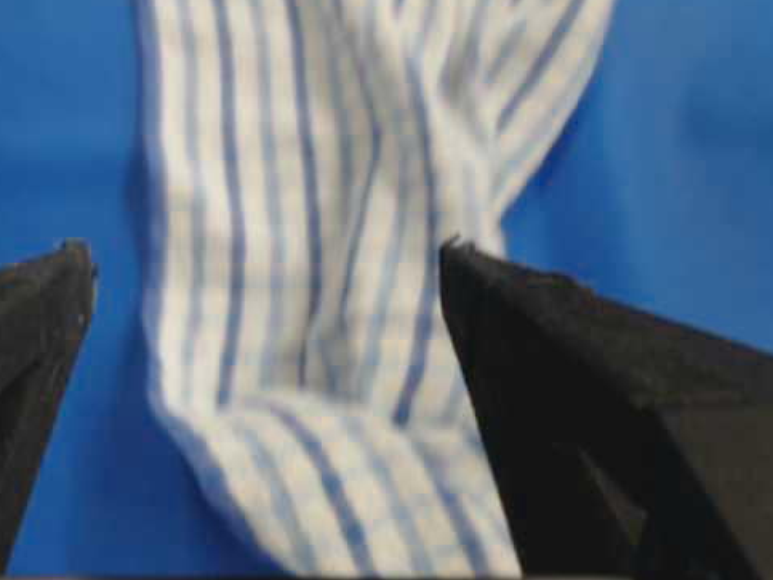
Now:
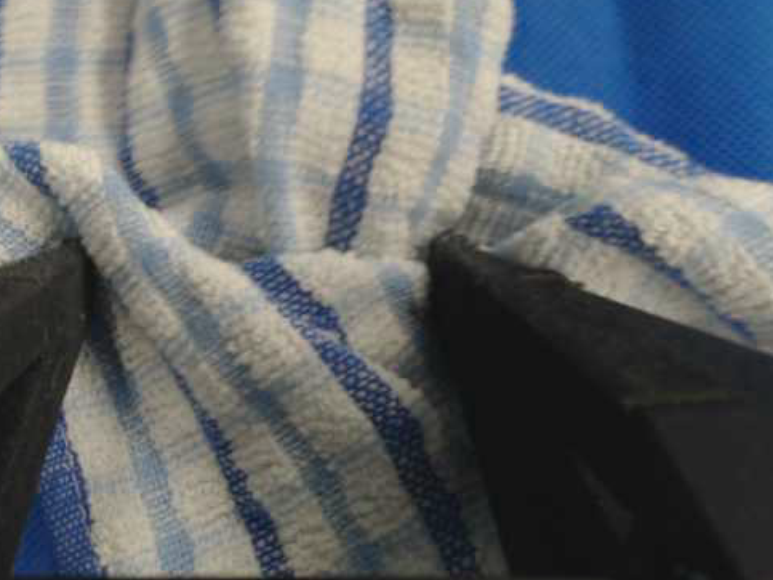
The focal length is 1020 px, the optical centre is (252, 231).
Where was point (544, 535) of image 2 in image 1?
on the gripper
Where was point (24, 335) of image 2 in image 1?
on the gripper
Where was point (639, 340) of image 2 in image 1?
on the gripper
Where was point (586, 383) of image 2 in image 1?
on the gripper
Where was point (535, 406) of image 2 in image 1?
on the gripper
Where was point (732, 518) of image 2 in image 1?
on the gripper
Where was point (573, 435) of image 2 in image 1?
on the gripper
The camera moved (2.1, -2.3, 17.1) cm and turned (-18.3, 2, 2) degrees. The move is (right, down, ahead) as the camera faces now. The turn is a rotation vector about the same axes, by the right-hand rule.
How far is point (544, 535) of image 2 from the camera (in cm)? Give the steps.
Same point in image 1: it moves with the camera, so can't triangulate
Estimated depth ≈ 12.3 cm
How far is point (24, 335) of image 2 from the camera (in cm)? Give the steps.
Same point in image 1: it moves with the camera, so can't triangulate
Estimated depth ≈ 13.3 cm
